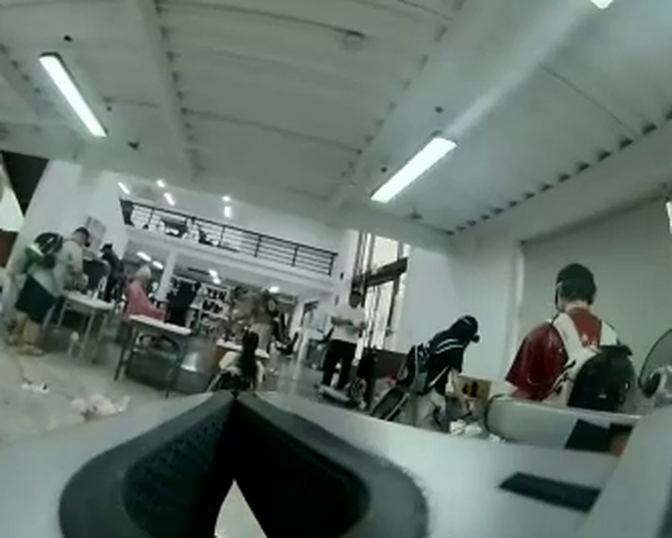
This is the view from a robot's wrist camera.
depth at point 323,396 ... 4.3 meters
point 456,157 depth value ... 2.8 meters
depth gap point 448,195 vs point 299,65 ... 1.7 meters
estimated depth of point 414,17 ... 1.5 meters
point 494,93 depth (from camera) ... 2.0 meters
